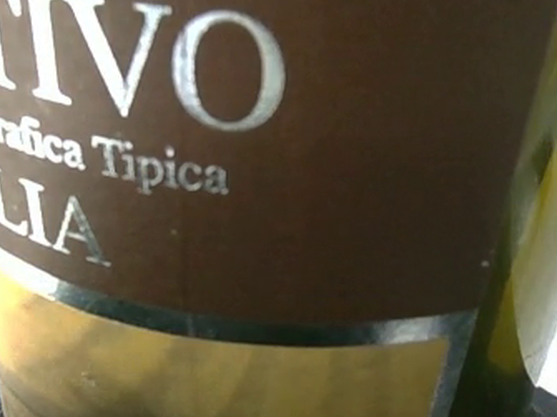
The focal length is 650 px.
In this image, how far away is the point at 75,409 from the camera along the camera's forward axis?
2.37 inches

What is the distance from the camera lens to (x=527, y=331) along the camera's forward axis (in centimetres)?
6.2

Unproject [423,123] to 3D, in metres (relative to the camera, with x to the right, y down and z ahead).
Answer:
(0.010, -0.006, 0.045)

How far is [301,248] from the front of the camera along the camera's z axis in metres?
0.048

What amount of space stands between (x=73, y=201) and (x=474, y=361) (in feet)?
0.124

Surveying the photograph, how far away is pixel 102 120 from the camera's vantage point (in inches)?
1.84

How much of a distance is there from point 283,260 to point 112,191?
1.4 cm

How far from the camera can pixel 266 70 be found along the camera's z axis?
0.043 meters

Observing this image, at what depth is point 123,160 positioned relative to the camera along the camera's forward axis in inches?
1.88

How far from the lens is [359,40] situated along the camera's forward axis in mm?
42

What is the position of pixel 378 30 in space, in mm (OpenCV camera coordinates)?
(6, -11, 42)

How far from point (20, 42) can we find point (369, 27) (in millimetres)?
24

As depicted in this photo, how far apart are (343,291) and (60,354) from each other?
2.7 centimetres

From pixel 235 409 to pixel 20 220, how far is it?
0.024 m

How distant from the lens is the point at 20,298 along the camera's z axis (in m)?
0.058

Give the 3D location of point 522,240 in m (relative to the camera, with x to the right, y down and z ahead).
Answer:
(0.020, 0.003, 0.053)

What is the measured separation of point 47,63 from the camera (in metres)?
0.046
